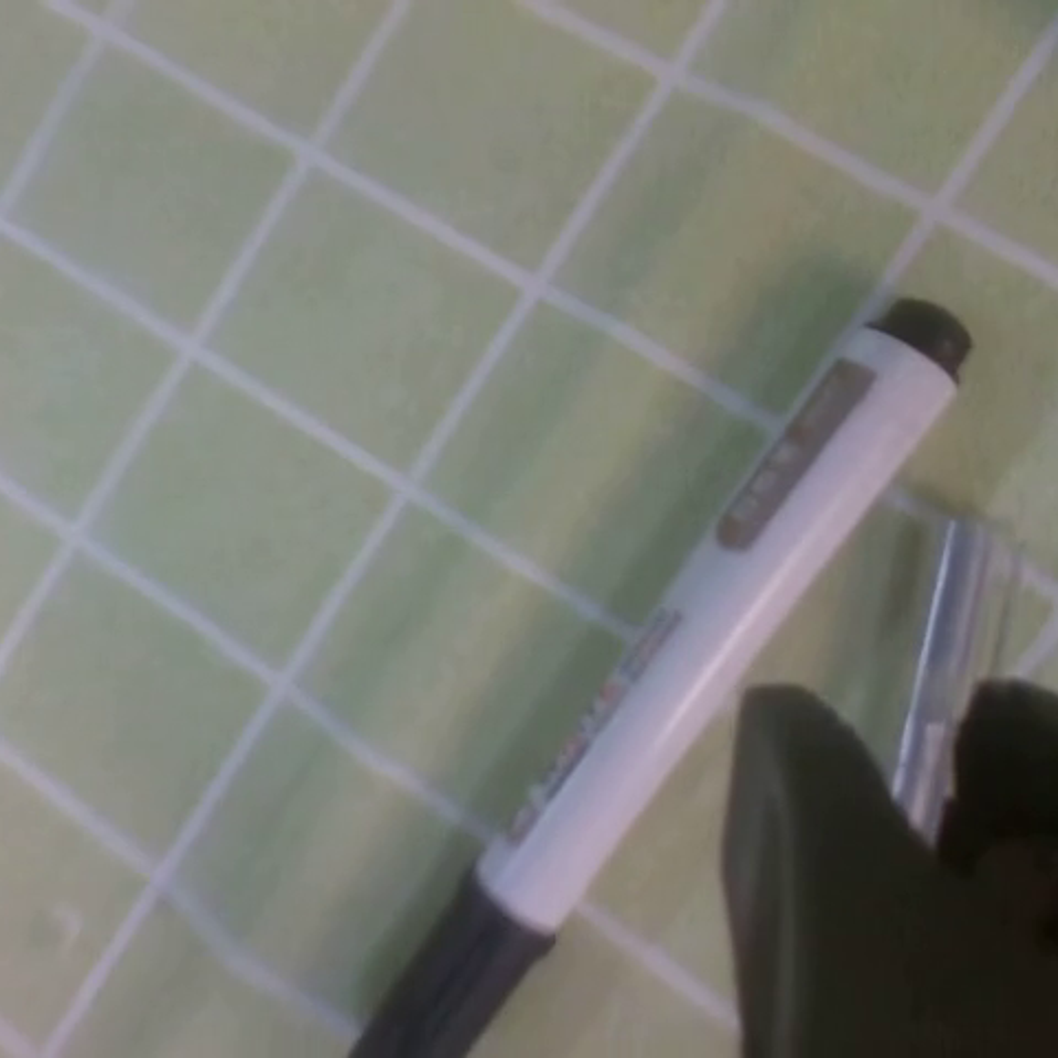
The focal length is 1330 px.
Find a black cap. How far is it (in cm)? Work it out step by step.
Pixel: (455, 964)
Opposite edges: (412, 964), (493, 1017)
Size in pixels = sqrt((493 - 412)^2 + (1017 - 964)^2) = 97 px
True size ≈ 1.5 cm
Depth = focal length * true size / size in pixels = 1330 * 1.5 / 97 = 20.6 cm
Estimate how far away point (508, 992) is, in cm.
20.9
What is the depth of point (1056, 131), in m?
0.208
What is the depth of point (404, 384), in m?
0.232
